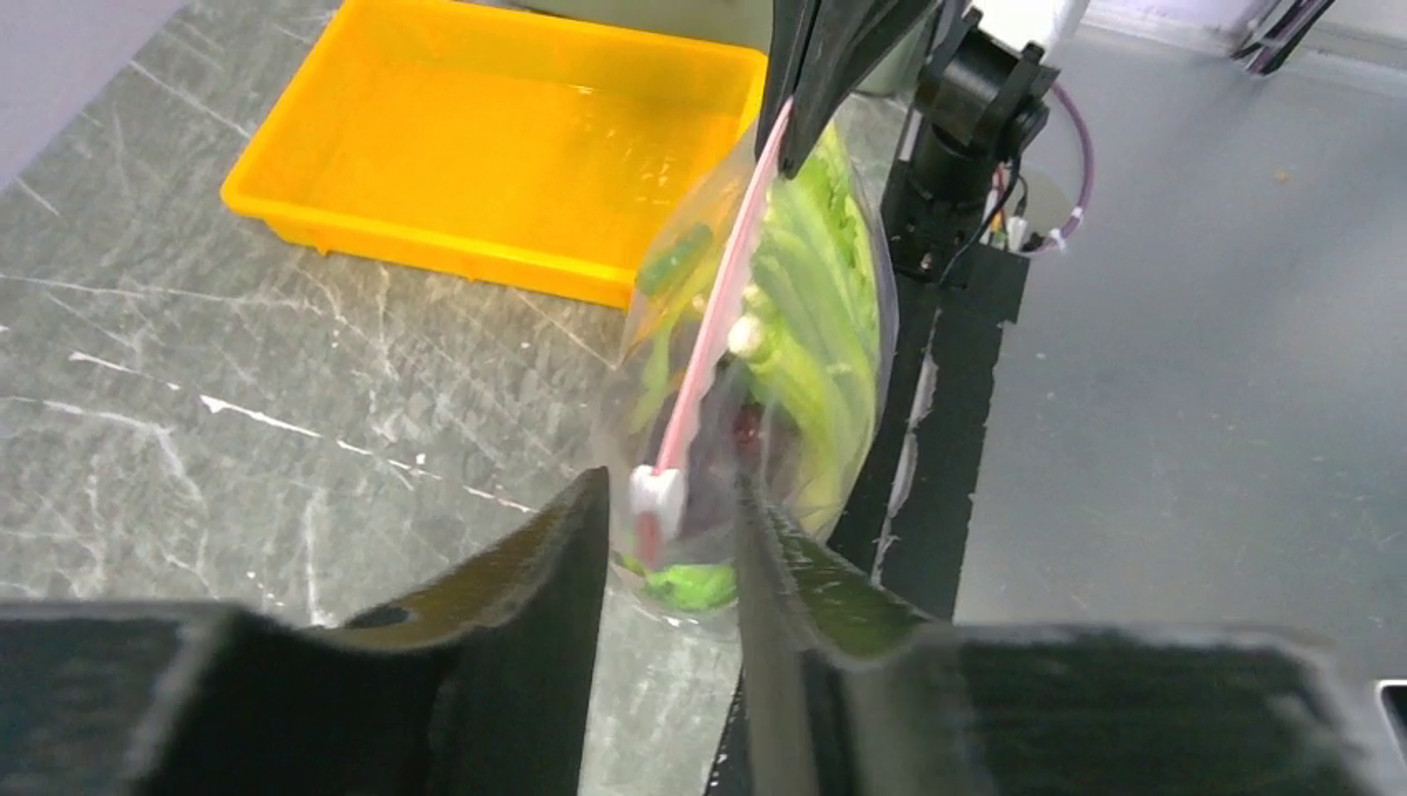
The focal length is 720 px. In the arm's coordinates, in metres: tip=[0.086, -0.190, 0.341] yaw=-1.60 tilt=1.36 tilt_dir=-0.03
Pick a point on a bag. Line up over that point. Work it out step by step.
Bag: pixel (764, 272)
Where the gripper would land: (685, 671)
Error right in the image: about 0.025 m
Error up in the image: about 0.081 m
Image right, in the arm's axes = (cos(yaw), sin(yaw)) = (cos(-1.60), sin(-1.60)) = (-0.029, -1.000)
Image up, in the arm's axes = (-sin(yaw), cos(yaw)) = (1.000, -0.029)
Move = error right * image right + error up * image up = 0.025 * (-0.029, -1.000) + 0.081 * (1.000, -0.029) = (0.080, -0.027) m
Target = tip + move = (0.086, -0.190) + (0.080, -0.027) = (0.166, -0.217) m
Length of the move = sqrt(0.080^2 + (-0.027)^2) = 0.084 m
Lined up already (within 0.02 m)? 0.084 >= 0.02, so no
